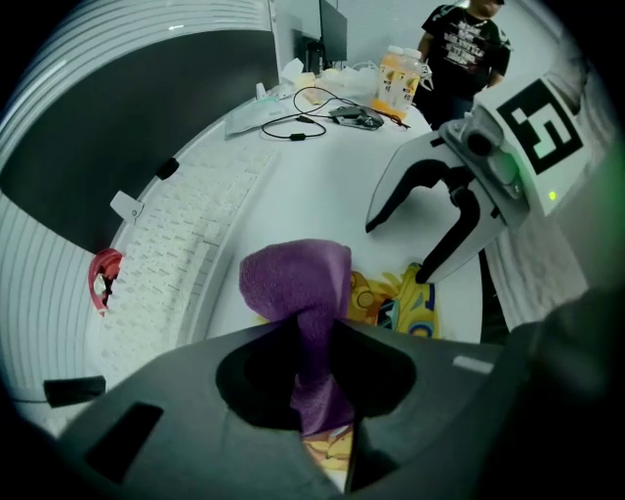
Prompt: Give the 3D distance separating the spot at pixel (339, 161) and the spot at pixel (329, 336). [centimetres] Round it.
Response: Around 23 centimetres, point to point.

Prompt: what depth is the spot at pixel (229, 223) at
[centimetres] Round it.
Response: 14 centimetres or so.

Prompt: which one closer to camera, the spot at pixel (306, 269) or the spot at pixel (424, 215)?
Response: The spot at pixel (306, 269).

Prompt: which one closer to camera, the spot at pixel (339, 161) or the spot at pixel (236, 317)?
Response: Looks like the spot at pixel (236, 317).

